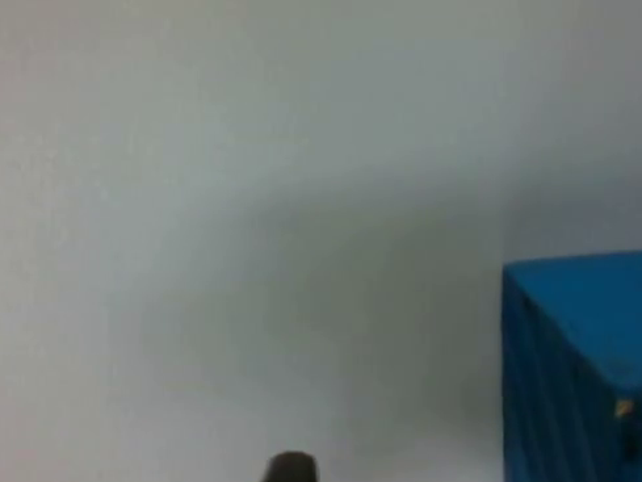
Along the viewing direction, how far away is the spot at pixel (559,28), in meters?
Roughly 0.127 meters.
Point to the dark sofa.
No dark sofa in this image.
